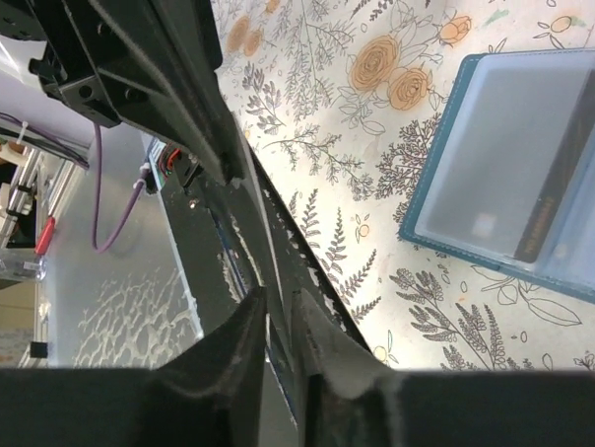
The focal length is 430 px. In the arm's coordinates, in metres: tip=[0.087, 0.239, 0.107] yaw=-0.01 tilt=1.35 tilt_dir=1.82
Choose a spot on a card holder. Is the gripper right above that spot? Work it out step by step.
Card holder: at (539, 196)
Going straight down, the gripper lands at: (433, 325)
Gap right in the image ≈ 0.062 m
Gap up in the image ≈ 0.045 m
Image right, in the arm's axes = (cos(yaw), sin(yaw)) = (cos(-0.01), sin(-0.01)) = (1.000, -0.010)
Image up, in the arm's axes = (-sin(yaw), cos(yaw)) = (0.010, 1.000)
Move = gap right × image right + gap up × image up = 0.062 × (1.000, -0.010) + 0.045 × (0.010, 1.000) = (0.062, 0.044) m
New position = tip + move = (0.087, 0.239) + (0.062, 0.044) = (0.149, 0.283) m
Length of the move = √(0.062² + 0.044²) = 0.076 m
Lined up (within 0.02 m)? 0.076 ≥ 0.02, so no
